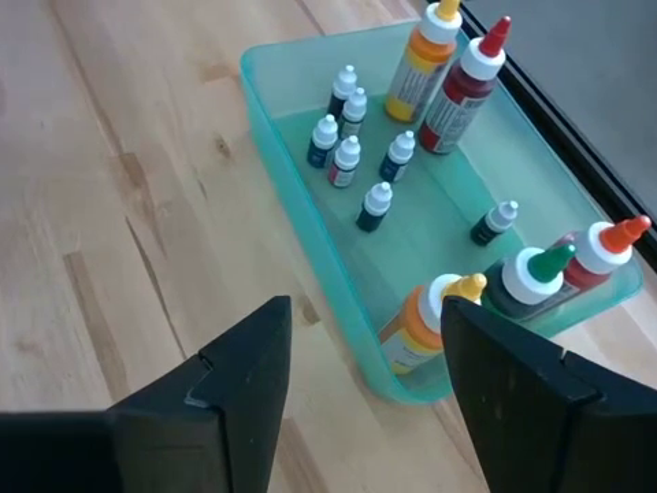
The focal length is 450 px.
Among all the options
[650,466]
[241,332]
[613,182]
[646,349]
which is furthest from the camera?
[613,182]

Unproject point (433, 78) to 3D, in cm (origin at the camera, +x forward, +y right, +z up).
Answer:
(33.7, 8.0, 12.8)

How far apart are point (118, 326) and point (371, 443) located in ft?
0.552

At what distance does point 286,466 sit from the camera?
25.2 cm

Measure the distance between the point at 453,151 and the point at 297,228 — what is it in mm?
165

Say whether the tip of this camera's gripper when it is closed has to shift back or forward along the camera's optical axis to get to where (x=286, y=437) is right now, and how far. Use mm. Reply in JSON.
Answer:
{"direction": "forward", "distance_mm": 150}

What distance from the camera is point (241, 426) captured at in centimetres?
6.5

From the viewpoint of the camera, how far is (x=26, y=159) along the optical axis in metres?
0.310

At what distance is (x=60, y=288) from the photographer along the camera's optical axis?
0.275 meters

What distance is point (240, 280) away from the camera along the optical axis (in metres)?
0.297

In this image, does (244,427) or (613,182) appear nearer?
(244,427)

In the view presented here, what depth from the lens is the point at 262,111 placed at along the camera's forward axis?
0.285 meters

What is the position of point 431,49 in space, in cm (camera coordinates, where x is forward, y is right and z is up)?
(31.7, 7.4, 14.1)

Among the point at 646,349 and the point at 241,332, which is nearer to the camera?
the point at 241,332

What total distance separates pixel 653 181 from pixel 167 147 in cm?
195.7

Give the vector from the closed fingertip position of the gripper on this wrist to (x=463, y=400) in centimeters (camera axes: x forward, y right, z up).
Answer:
(-1.0, 1.8, -1.6)

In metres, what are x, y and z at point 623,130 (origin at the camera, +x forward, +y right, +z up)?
(1.799, 1.219, 0.478)

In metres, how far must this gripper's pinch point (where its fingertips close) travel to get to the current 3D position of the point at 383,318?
0.198

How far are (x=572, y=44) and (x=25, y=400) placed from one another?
240.1 centimetres

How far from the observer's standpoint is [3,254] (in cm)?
27.9

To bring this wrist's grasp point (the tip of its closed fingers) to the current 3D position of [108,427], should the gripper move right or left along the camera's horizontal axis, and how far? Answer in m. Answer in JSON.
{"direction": "left", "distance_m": 0.030}

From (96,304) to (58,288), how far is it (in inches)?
1.02

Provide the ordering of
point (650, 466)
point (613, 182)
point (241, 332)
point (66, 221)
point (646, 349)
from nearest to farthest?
point (650, 466), point (241, 332), point (66, 221), point (646, 349), point (613, 182)

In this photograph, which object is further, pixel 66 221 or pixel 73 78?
pixel 73 78

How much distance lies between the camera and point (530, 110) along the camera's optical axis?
0.414 metres

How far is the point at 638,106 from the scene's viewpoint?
1.886 meters

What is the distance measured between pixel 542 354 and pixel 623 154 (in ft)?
6.737
